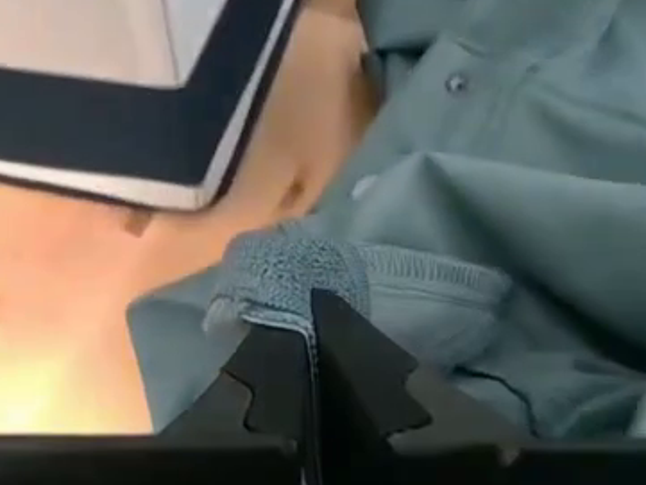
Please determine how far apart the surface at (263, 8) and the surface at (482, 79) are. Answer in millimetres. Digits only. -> 98
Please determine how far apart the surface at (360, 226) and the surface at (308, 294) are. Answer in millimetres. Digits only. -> 90
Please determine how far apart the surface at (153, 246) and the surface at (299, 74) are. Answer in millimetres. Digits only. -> 127
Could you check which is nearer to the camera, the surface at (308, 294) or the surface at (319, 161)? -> surface at (308, 294)
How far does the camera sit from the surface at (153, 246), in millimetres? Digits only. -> 249
